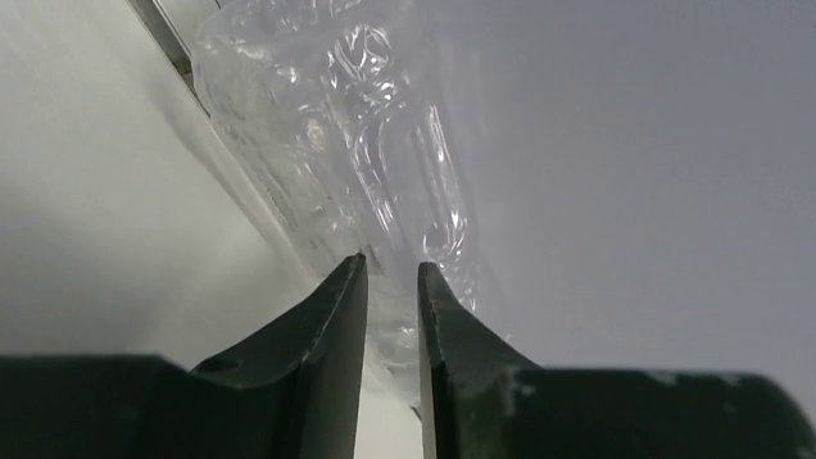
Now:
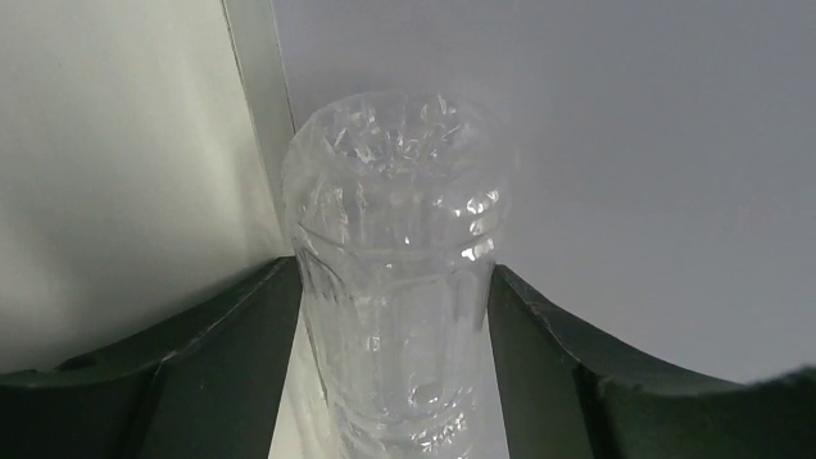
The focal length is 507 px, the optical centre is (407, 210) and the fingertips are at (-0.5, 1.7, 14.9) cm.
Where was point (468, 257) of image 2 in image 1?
[389, 89]
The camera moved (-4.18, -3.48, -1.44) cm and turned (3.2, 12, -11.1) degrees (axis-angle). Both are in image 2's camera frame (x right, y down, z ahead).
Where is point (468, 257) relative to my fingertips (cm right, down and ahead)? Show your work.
In image 1: (389, 89)
Lens distortion: small
Corrected for the turn = (389, 89) rotated by (-3.2, -12, 11.1) degrees = (303, 104)
Parallax in x = 303 − 468 = -165 px
Pixels from centre = 303 − 407 = -104 px
Depth = (focal length × move right − pixels from centre × move ahead) / parallax = (507 × (-4.18) − (-104) × (-1.44)) / (-165) = (-2119.26 − 149.76) / (-165) = -2269.02 / (-165) = 13.8 cm
Right of the camera = (x − centre x) × depth / focal length = (468 − 407) × 13.8 / 507 = 1.7 cm
Down from the camera = (y − centre y) × depth / focal length = (257 − 210) × 13.8 / 507 = 1.3 cm
From the fingertips = (right, down, depth) − fingertips = (1.7, 1.3, 13.8) − (-0.5, 1.7, 14.9) = (2.2, -0.4, -1.1) cm
Between the fingers? maybe
